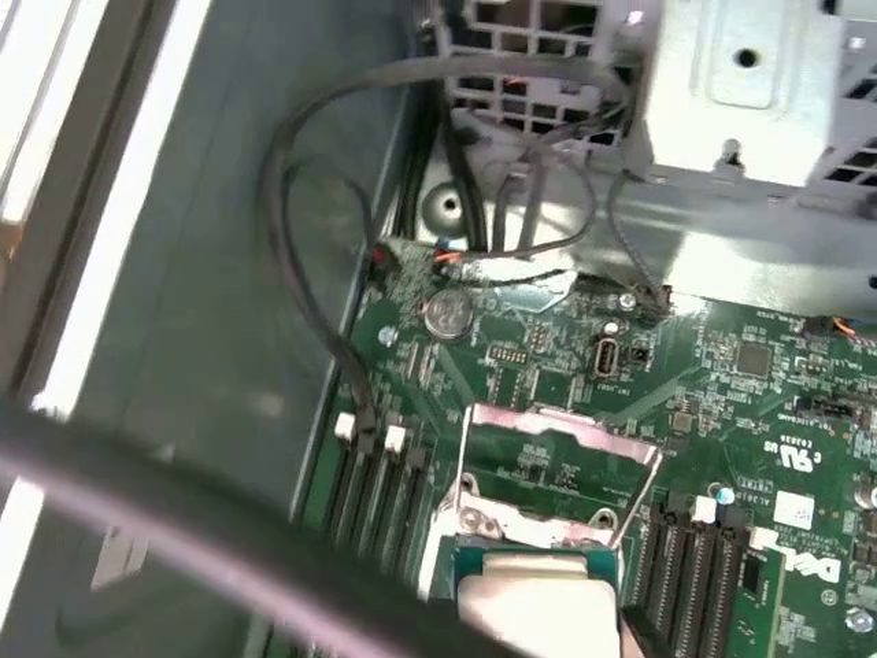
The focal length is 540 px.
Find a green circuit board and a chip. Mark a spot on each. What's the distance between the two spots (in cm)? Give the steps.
Green circuit board: at (757, 403), depth: about 21.0 cm
Chip: at (754, 357), depth: about 21.3 cm
Gap across the image: about 1.8 cm
Depth gap = 21.3 - 21.0 = 0.3 cm
Total distance = sqrt(gap across the image^2 + depth gap^2) = sqrt(1.8^2 + 0.3^2) = 1.8 cm
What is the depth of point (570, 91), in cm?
20.9
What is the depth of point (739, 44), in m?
0.143
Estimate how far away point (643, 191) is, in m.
0.244
